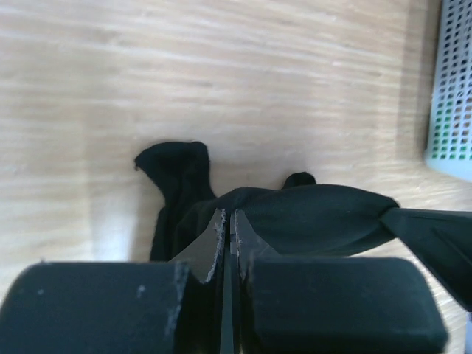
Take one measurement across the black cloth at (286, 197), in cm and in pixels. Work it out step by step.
Physical span ≈ 18.2 cm
Endpoints: (165, 201), (380, 195)
Span in pixels = √((380 − 165)² + (201 − 195)²) = 215 px
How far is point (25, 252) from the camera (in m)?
0.22
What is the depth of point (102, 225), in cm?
24.7
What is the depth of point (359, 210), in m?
0.22
